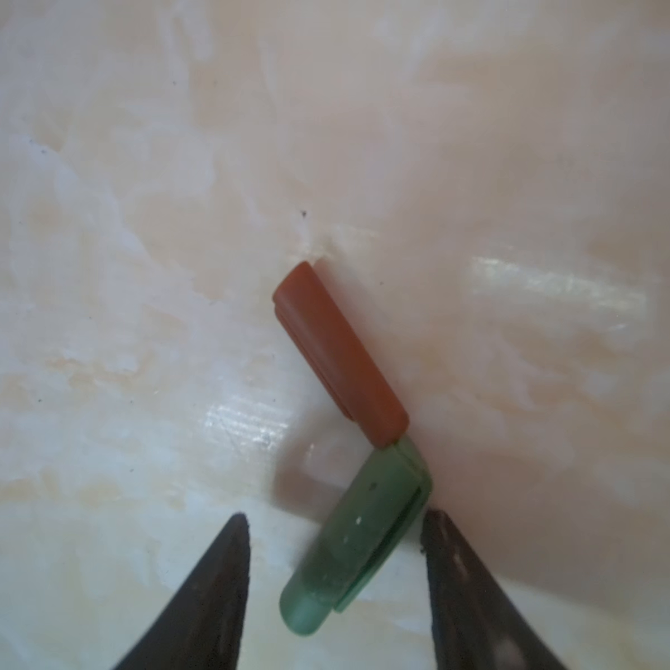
1. What's the approach-axis offset to the maroon-brown cap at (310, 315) from the fingertips? I need it in millimetres.
15 mm.
2. Before approaching the maroon-brown cap, how far must I move horizontally and vertically to be lined up? I need it in millimetres.
6 mm left; 51 mm up.
